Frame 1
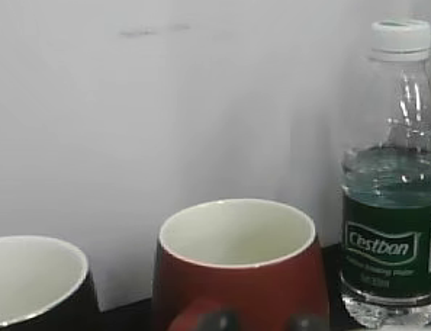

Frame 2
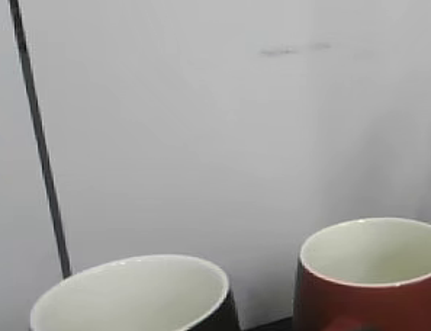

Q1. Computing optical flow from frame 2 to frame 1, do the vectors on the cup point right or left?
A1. Left.

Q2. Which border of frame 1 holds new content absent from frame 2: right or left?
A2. Right.

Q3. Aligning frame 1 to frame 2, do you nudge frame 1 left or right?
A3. Right.

